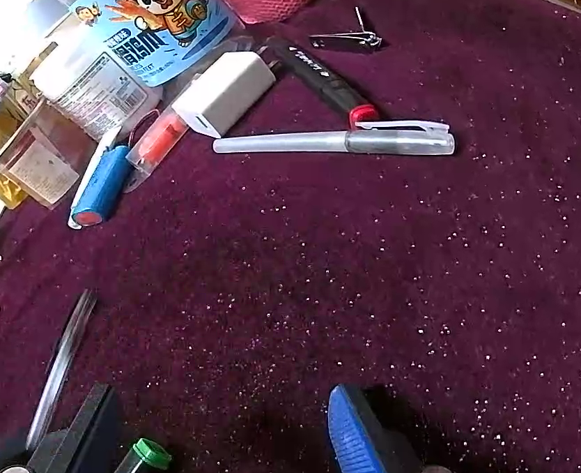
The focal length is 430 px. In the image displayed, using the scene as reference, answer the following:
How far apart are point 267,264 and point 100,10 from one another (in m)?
0.238

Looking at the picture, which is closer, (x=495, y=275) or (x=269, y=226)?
(x=495, y=275)

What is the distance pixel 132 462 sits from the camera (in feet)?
0.425

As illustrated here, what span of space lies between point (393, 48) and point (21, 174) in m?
0.322

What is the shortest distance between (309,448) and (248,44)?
27.4 cm

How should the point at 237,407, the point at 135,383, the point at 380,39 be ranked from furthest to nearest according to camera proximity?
the point at 380,39, the point at 135,383, the point at 237,407

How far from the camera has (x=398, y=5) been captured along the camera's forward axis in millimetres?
224

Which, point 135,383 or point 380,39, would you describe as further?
point 380,39

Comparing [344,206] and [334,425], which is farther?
[344,206]

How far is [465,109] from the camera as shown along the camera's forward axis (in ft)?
0.554

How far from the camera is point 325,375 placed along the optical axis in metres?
0.134

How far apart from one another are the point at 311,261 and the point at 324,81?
10.4cm

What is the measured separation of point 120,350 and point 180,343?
0.137 ft

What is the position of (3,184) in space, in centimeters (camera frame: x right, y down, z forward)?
(-36.5, -7.8, 46.1)

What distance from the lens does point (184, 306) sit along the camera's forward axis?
0.618 feet

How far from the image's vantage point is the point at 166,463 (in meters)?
0.133

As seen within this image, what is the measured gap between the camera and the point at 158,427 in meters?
0.152

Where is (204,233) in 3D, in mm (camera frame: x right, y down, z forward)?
(-43, -2, 214)

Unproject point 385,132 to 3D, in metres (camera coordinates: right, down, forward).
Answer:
(0.041, -0.044, 0.174)

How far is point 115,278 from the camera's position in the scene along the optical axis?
0.770 ft

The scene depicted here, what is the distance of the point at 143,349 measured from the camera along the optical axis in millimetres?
185

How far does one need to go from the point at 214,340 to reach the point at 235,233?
2.17 inches

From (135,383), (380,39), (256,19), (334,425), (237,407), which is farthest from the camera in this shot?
(256,19)
